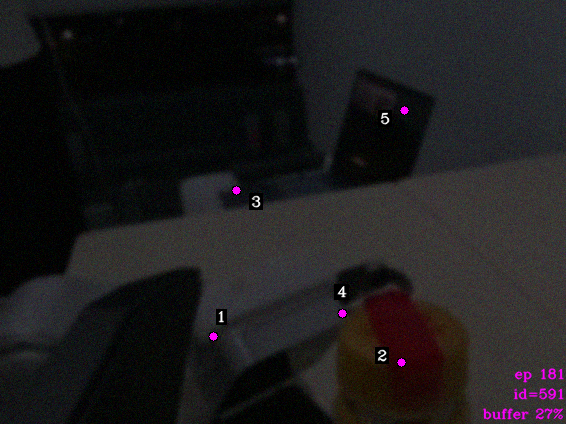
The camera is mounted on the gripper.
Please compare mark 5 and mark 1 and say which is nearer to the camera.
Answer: mark 1
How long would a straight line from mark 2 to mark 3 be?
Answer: approximately 36.9 inches
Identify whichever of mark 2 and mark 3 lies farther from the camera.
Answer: mark 3
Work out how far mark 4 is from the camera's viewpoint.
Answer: approximately 6.4 inches
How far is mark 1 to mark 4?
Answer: approximately 1.5 inches
